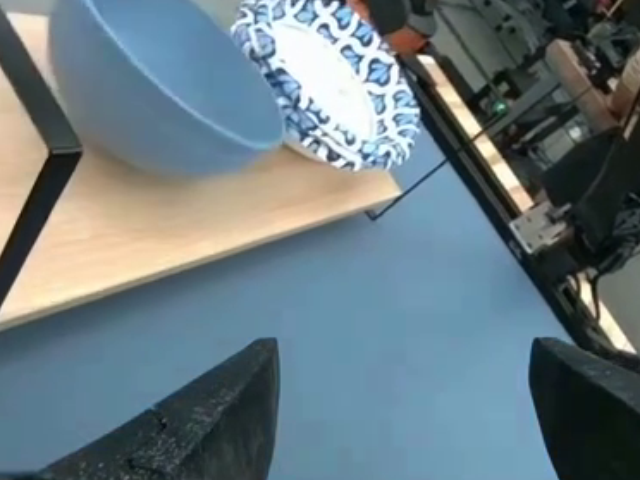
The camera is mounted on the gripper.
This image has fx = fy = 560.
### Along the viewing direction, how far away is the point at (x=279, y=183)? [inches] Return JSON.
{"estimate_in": 17.5}

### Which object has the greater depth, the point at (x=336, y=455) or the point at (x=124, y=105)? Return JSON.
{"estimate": "point at (x=336, y=455)"}

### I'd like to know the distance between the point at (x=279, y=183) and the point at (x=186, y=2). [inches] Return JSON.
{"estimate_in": 5.6}

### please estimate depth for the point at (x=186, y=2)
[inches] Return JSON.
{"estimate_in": 14.8}

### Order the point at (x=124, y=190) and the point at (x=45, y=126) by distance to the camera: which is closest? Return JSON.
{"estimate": "point at (x=45, y=126)"}

